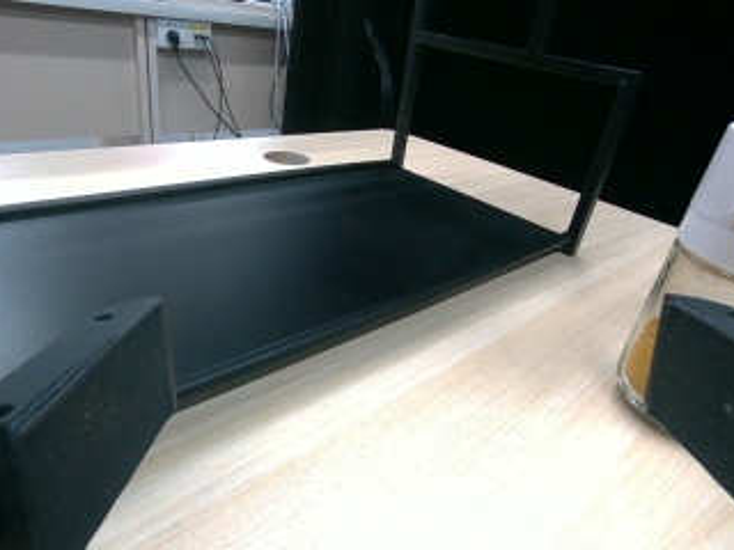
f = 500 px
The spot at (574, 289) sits 33cm from the camera.
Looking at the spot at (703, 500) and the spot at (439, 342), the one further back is the spot at (439, 342).
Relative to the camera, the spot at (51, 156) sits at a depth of 43cm.
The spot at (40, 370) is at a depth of 6cm.
